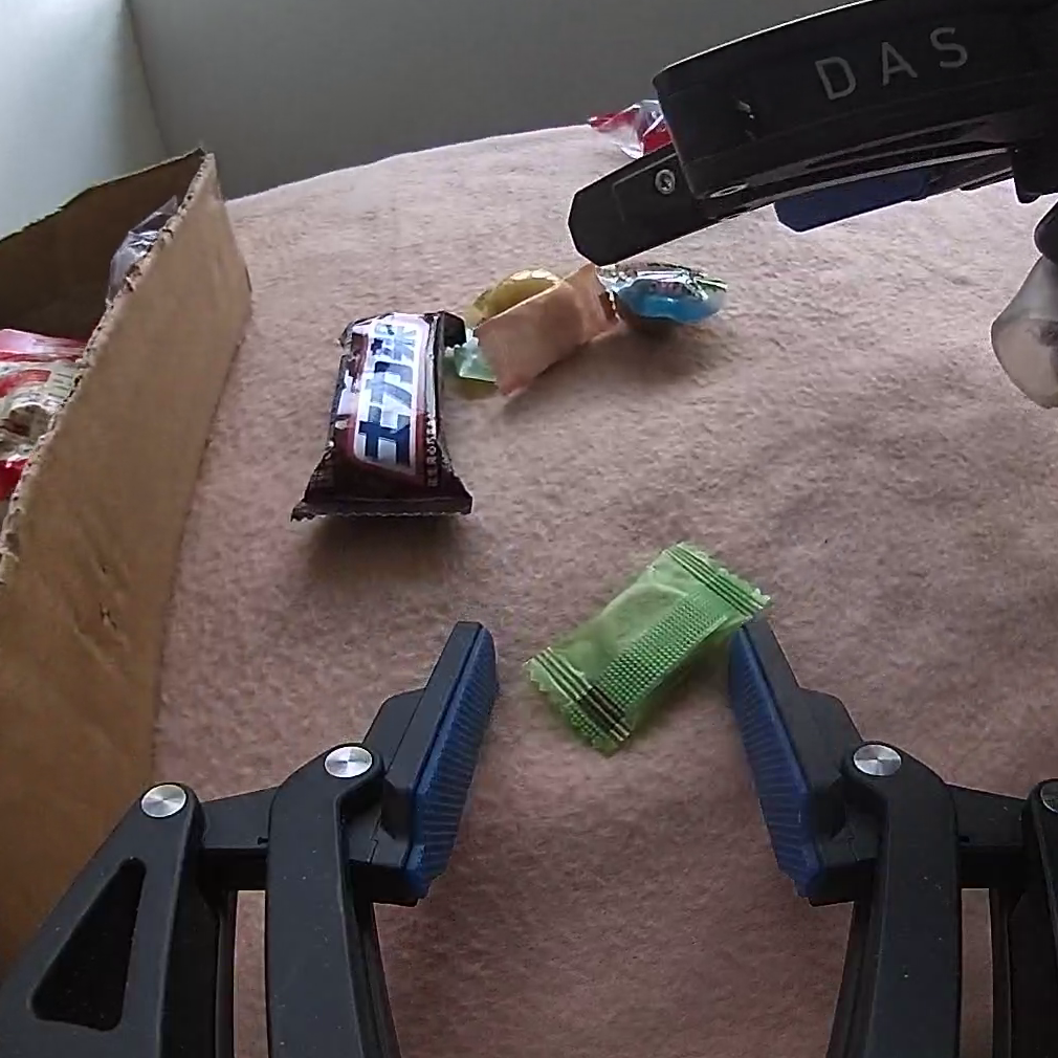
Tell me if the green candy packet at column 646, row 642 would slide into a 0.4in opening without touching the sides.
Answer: no
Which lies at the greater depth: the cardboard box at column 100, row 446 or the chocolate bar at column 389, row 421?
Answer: the chocolate bar
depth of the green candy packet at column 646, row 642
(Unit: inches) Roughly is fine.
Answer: 5in
